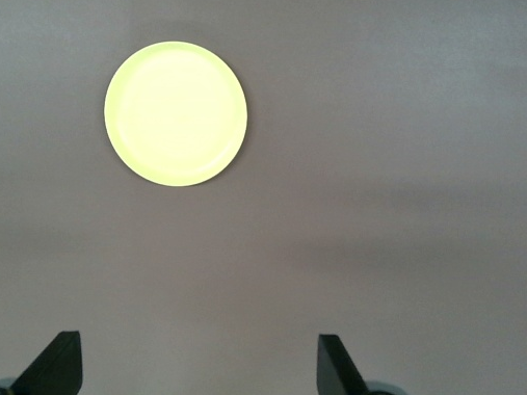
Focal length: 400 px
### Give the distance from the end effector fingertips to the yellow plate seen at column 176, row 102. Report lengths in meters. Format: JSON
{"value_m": 0.416}

